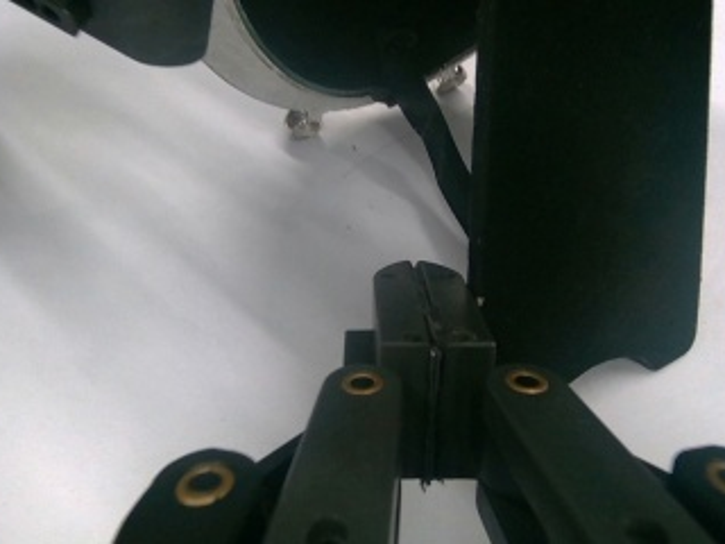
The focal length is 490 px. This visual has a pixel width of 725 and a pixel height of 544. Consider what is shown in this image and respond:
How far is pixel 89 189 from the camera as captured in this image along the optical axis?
15.6cm

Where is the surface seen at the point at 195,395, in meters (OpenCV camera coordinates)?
(-0.040, 0.030, 0.120)

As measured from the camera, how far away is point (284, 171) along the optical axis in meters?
0.161

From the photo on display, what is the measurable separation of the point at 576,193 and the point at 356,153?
7.9 centimetres

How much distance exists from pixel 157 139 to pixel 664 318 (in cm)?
16.3

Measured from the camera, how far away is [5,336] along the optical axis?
12.8cm

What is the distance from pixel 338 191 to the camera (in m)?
0.156

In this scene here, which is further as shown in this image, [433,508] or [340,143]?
[340,143]

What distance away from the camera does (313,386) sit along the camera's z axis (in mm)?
121

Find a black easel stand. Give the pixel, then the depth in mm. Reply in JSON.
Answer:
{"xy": [594, 171], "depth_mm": 107}

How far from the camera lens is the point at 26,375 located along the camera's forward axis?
0.123 metres

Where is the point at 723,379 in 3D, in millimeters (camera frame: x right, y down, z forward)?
(92, 27, 123)

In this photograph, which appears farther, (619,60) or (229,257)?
(229,257)

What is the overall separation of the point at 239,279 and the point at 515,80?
3.41 inches

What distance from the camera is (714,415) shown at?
0.118 meters

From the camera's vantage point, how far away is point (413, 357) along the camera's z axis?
69mm

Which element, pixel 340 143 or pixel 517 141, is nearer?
pixel 517 141

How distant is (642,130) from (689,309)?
4.9 centimetres
